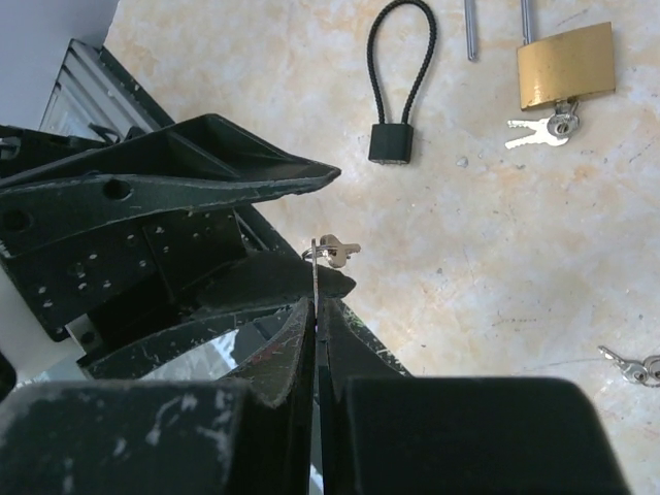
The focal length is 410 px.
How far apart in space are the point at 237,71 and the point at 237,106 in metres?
0.038

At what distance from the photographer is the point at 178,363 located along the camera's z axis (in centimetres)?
50.2

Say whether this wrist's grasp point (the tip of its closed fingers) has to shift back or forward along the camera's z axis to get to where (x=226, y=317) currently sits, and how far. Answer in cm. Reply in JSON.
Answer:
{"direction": "forward", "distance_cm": 3.2}

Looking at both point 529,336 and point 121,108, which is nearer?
point 529,336

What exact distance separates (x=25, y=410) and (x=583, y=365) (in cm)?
33.6

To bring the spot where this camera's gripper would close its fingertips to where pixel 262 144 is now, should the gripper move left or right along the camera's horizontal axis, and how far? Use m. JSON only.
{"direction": "left", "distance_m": 0.025}

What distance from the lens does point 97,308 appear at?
0.600 feet

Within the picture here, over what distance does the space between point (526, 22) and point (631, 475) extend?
0.329 meters

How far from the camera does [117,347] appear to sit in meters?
0.176

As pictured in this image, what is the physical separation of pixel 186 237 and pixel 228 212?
0.027 meters

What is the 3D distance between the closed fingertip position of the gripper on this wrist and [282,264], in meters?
0.061

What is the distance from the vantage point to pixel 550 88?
275 millimetres

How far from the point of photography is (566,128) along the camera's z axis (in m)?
0.280

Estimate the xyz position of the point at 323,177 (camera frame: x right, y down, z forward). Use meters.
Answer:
(-0.002, -0.027, 0.151)

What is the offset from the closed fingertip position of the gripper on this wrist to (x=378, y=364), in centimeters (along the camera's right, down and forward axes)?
(1.4, 0.4, -6.4)

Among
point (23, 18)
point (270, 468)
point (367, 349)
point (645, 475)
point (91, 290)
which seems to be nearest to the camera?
point (270, 468)

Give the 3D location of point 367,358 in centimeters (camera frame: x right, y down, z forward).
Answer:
(0.8, 2.3, 8.8)

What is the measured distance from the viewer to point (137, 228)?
0.179 meters

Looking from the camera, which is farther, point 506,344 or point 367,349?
point 506,344

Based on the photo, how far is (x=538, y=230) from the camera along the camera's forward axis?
0.298 metres

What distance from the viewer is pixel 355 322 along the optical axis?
38.0cm

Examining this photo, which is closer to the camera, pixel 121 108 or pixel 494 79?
pixel 494 79

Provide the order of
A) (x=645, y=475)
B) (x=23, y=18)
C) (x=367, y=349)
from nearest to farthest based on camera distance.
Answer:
1. (x=367, y=349)
2. (x=645, y=475)
3. (x=23, y=18)

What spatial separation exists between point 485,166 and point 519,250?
70 mm

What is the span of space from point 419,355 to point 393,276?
7.1 cm

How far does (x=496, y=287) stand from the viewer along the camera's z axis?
0.315 metres

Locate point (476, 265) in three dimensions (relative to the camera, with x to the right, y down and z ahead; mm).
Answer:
(117, 12, 322)
